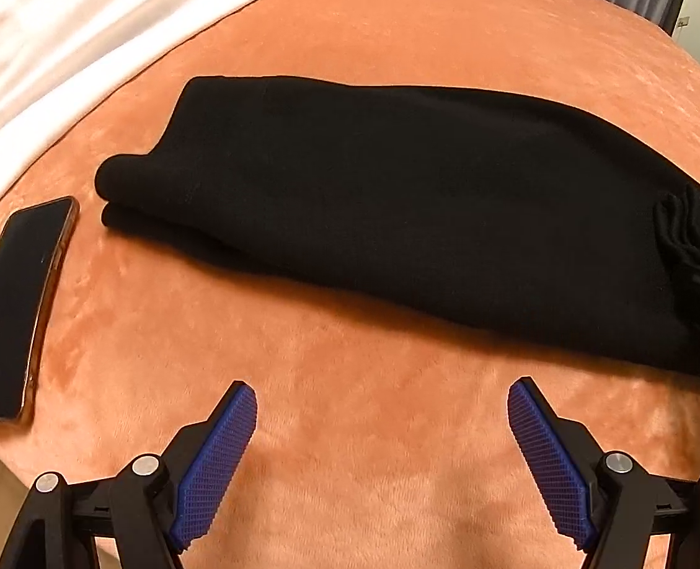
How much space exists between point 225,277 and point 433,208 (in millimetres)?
115

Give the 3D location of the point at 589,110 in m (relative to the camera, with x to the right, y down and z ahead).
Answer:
(0.252, -0.191, 0.326)

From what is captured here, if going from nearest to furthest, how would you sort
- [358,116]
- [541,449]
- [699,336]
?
1. [541,449]
2. [699,336]
3. [358,116]

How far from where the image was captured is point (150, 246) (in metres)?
0.202

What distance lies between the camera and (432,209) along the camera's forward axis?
201 mm

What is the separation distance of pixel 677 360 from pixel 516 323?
10.7 centimetres

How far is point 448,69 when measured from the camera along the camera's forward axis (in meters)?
0.343

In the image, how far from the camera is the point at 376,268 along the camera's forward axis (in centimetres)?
17.8

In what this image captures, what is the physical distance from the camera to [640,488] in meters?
0.055

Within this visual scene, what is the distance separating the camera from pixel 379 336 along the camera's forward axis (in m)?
0.173

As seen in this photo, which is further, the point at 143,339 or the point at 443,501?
the point at 143,339

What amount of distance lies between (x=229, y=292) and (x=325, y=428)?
0.268 ft

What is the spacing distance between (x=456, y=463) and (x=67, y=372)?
193 millimetres

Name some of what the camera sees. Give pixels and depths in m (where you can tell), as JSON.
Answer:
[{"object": "phone", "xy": [15, 309]}, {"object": "pants", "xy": [413, 216], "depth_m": 0.198}]

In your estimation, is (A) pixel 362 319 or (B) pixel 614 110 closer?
(A) pixel 362 319

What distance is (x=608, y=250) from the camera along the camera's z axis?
0.194 metres

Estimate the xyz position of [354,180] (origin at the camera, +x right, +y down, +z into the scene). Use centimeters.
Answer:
(0.2, -5.8, 21.0)

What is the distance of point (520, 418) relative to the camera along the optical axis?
0.337ft
